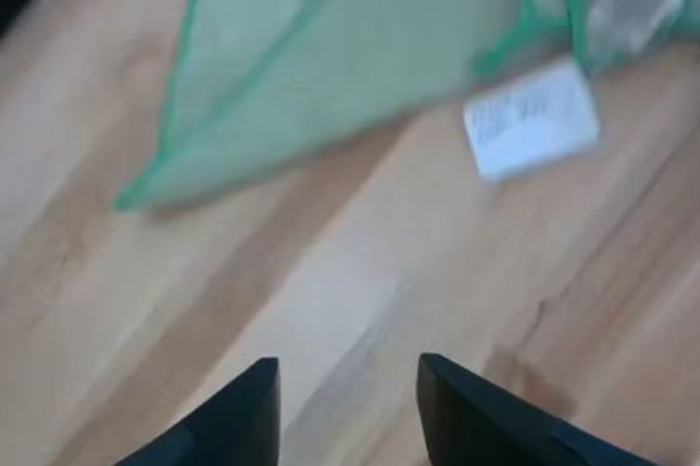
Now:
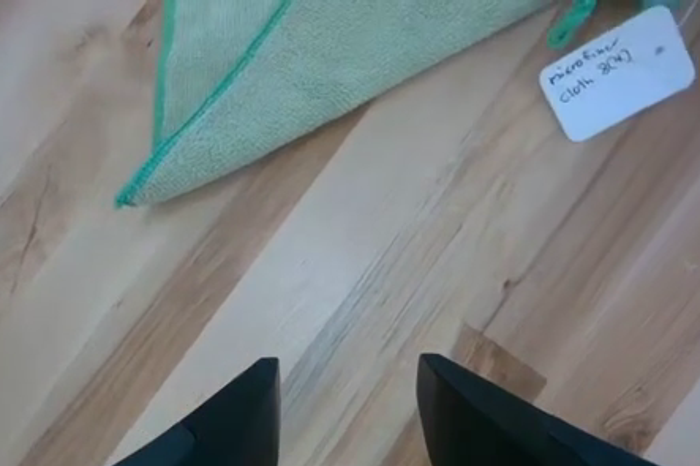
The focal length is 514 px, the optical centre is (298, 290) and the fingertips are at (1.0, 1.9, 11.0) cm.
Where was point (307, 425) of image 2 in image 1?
[337, 437]
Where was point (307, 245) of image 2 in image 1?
[343, 262]
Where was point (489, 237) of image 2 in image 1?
[523, 260]
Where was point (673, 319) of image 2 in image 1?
out of view
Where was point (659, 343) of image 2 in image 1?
[696, 373]
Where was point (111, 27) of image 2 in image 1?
[155, 53]
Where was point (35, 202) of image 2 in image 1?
[81, 211]
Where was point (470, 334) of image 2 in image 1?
[503, 355]
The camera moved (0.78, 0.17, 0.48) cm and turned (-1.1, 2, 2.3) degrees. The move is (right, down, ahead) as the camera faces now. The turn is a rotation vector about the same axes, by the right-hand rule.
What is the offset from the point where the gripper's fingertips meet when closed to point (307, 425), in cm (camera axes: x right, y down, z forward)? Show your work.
Match in image 1: (337, 437)
Lens distortion: small
Without the rotation = (337, 437) rotated by (1.1, -2, -2.3) degrees = (324, 425)
Parallax in x = 324 - 307 = 17 px
Pixels from centre = 324 - 298 = 26 px
Depth = (focal length * move right - pixels from centre * move ahead) / parallax = (514 * 0.78 - 26 * 0.48) / 17 = (400.92 - 12.48) / 17 = 388.44 / 17 = 22.8 cm
Right of the camera = (x - centre x) * depth / focal length = (307 - 298) * 22.8 / 514 = 0.4 cm
Down from the camera = (y - centre y) * depth / focal length = (425 - 290) * 22.8 / 514 = 6.0 cm
Offset = (right, down, depth) - fingertips = (0.4, 6.0, 22.8) - (1.0, 1.9, 11.0) = (-0.6, 4.1, 11.8) cm
Would closing now pinch that exact spot? no
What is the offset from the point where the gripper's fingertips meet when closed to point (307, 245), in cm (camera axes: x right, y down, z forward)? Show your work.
Match in image 1: (343, 262)
Lens distortion: small
Without the rotation = (343, 262) rotated by (1.1, -2, -2.3) degrees = (324, 251)
Parallax in x = 324 - 307 = 17 px
Pixels from centre = 324 - 298 = 26 px
Depth = (focal length * move right - pixels from centre * move ahead) / parallax = (514 * 0.78 - 26 * 0.48) / 17 = (400.92 - 12.48) / 17 = 388.44 / 17 = 22.8 cm
Right of the camera = (x - centre x) * depth / focal length = (307 - 298) * 22.8 / 514 = 0.4 cm
Down from the camera = (y - centre y) * depth / focal length = (245 - 290) * 22.8 / 514 = -2.0 cm
Offset = (right, down, depth) - fingertips = (0.4, -2.0, 22.8) - (1.0, 1.9, 11.0) = (-0.6, -3.9, 11.8) cm
Would closing now pinch that exact spot? no
